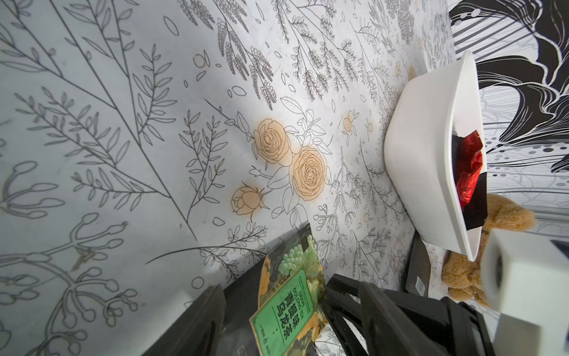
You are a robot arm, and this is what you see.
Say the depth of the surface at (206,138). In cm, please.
Seen from the camera, the surface at (206,138) lies at a depth of 10.6 centimeters.
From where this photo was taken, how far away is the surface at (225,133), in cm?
Seen from the camera, the surface at (225,133) lies at a depth of 11.2 centimeters.
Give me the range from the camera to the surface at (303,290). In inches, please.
From where the picture was taken, the surface at (303,290) is about 5.5 inches away.
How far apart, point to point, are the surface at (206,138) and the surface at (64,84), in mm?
The estimated distance from the surface at (64,84) to the surface at (206,138) is 52 millimeters.
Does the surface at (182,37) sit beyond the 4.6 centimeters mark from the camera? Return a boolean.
True
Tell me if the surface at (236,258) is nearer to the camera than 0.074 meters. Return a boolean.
False
